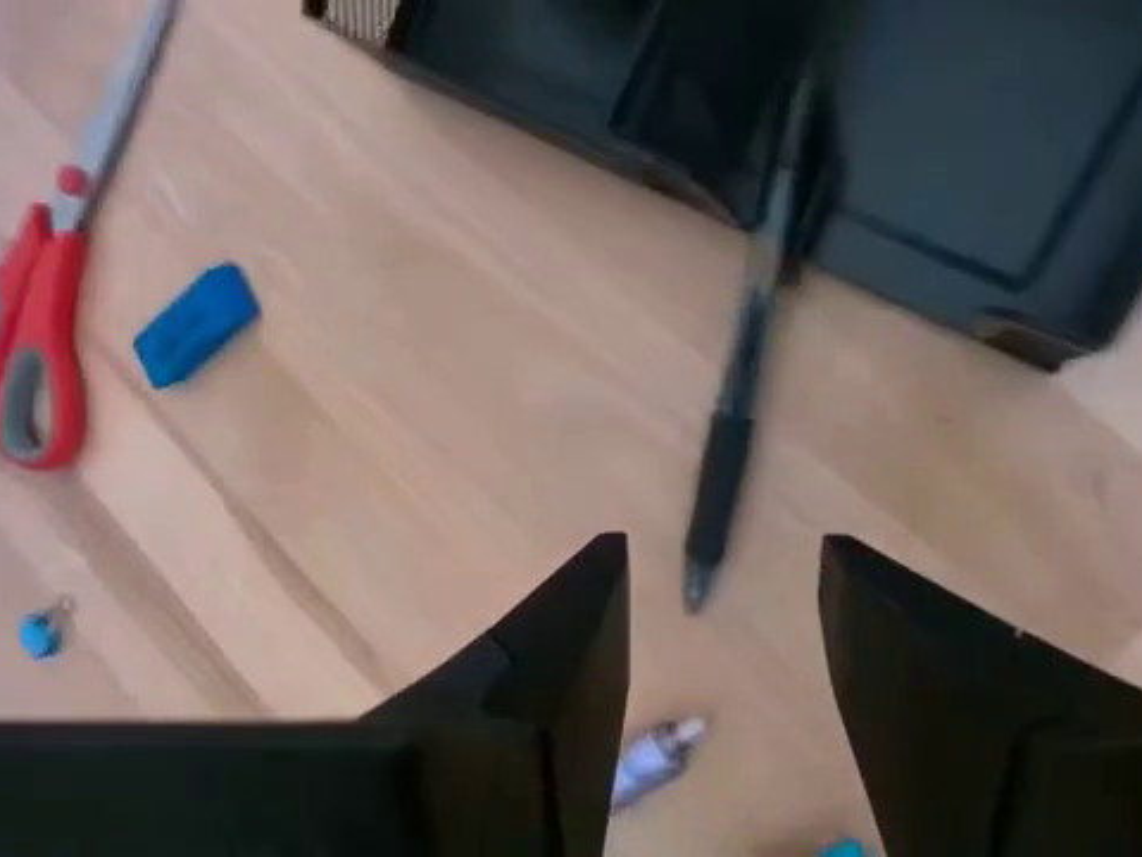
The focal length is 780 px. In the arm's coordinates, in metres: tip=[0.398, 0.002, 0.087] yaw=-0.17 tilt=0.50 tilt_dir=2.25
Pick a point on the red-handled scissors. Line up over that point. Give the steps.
Red-handled scissors: pixel (5, 382)
Spot straight below the gripper: (828, 497)
Offset right in the image ≈ -0.292 m
Offset up in the image ≈ 0.030 m
Image right, in the arm's axes = (cos(yaw), sin(yaw)) = (cos(-0.17), sin(-0.17)) = (0.986, -0.169)
Image up, in the arm's axes = (-sin(yaw), cos(yaw)) = (0.169, 0.986)
Move = offset right × image right + offset up × image up = -0.292 × (0.986, -0.169) + 0.030 × (0.169, 0.986) = (-0.283, 0.079) m
Target = tip + move = (0.398, 0.002) + (-0.283, 0.079) = (0.115, 0.081) m
Distance to move = √((-0.283)² + 0.079²) = 0.294 m
Lined up before the move (within 0.02 m)? 0.294 ≥ 0.02, so no
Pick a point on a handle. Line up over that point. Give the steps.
Handle: pixel (729, 441)
Spot straight below the gripper: (828, 497)
Offset right in the image ≈ -0.025 m
Offset up in the image ≈ 0.014 m
Image right, in the arm's axes = (cos(yaw), sin(yaw)) = (cos(-0.17), sin(-0.17)) = (0.986, -0.169)
Image up, in the arm's axes = (-sin(yaw), cos(yaw)) = (0.169, 0.986)
Move = offset right × image right + offset up × image up = -0.025 × (0.986, -0.169) + 0.014 × (0.169, 0.986) = (-0.022, 0.018) m
Target = tip + move = (0.398, 0.002) + (-0.022, 0.018) = (0.376, 0.020) m
Distance to move = √((-0.022)² + 0.018²) = 0.028 m
Lined up before the move (within 0.02 m)? 0.028 ≥ 0.02, so no
